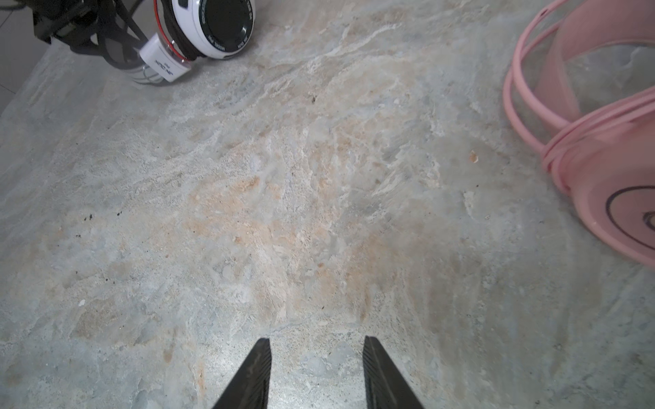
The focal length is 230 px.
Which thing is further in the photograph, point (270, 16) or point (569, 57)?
point (270, 16)

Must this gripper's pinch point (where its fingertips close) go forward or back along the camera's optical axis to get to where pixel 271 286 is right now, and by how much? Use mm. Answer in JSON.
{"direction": "forward", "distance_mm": 128}

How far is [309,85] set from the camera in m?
0.279

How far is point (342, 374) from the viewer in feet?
0.619

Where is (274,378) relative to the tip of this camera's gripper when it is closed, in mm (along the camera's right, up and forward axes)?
(-34, -78, 105)

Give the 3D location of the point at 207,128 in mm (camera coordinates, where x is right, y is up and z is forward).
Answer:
(-140, 111, 298)

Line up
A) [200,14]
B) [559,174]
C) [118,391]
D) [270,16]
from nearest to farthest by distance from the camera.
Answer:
[559,174]
[118,391]
[200,14]
[270,16]

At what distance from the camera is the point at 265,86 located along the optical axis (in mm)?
295

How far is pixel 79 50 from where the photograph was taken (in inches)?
12.12

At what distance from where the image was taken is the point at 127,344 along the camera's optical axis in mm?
241

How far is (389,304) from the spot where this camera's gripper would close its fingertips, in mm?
120

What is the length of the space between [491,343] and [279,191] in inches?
8.67

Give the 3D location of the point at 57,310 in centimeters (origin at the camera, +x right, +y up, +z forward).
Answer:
(-30.9, -10.0, 27.4)

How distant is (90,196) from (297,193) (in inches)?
11.67

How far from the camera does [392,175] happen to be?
0.225 metres

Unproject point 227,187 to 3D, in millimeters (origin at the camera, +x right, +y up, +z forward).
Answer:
(-102, 34, 265)

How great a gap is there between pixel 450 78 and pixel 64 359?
19.84 inches

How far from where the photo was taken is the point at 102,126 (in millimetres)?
350

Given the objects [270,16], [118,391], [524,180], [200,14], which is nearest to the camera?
[524,180]

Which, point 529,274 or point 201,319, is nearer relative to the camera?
point 529,274

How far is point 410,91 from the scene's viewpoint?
24.5 centimetres

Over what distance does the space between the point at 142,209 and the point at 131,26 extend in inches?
9.86

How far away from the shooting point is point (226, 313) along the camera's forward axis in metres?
0.225

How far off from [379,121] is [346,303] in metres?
0.177

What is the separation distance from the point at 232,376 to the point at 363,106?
0.283 metres

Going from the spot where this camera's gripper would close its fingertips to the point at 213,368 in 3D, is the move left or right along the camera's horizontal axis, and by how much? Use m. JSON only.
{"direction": "left", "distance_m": 0.093}
